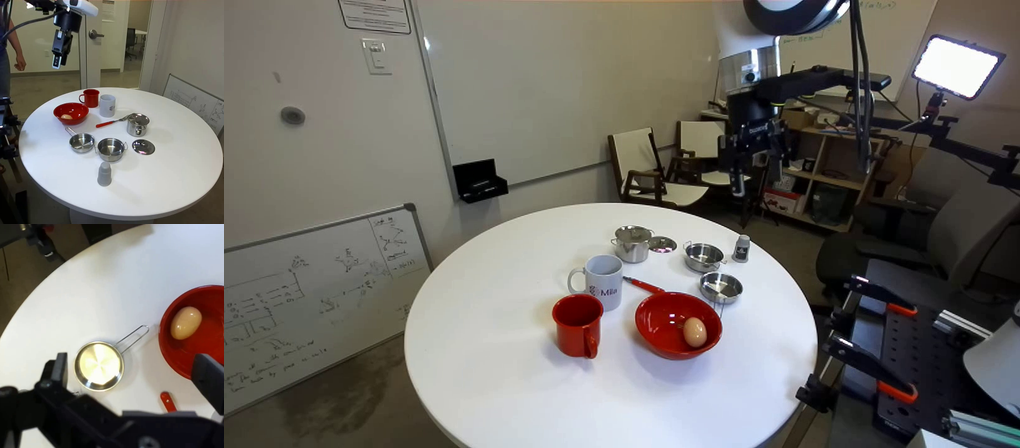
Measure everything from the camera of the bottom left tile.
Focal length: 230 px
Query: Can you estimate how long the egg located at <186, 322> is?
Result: I'd guess 6.6 cm.
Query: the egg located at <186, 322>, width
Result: 4.7 cm wide.
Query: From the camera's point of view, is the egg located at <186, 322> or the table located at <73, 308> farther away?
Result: The table is deeper.
